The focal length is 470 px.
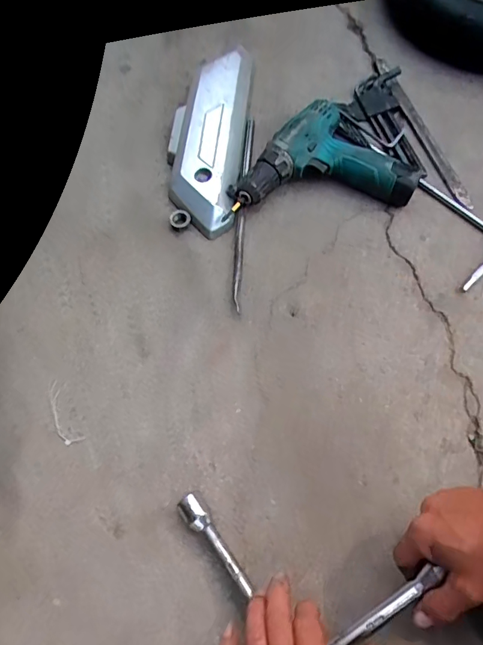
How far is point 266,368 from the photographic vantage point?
536 millimetres

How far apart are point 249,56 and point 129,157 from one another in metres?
0.22

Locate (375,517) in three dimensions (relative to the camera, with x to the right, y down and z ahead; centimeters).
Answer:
(13.7, 20.0, 48.3)

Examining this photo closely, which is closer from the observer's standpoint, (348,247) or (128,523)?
(128,523)

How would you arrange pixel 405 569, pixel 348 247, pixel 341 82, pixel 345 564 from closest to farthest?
pixel 405 569
pixel 345 564
pixel 348 247
pixel 341 82

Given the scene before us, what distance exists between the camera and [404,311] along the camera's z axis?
56.5 cm

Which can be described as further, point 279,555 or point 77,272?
point 77,272

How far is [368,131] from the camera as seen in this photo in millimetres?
636

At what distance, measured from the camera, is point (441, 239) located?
0.59 m

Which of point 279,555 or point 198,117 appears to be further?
point 198,117

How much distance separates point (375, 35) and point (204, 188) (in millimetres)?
357

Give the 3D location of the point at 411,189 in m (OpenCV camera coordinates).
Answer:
(0.211, -0.164, 0.584)

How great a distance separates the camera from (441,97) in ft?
2.19

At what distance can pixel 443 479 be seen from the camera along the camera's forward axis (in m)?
0.49

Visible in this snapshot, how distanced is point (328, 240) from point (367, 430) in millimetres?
234

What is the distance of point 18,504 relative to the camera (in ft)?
1.56

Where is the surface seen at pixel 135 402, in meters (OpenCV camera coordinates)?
(-0.117, 0.088, 0.518)

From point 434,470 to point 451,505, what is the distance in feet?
0.37

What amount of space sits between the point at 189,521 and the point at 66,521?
0.416 feet

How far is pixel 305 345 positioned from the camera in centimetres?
54.7

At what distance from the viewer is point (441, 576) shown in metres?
0.38

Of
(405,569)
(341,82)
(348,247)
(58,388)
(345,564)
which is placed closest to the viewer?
(405,569)

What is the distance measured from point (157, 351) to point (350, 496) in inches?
10.34
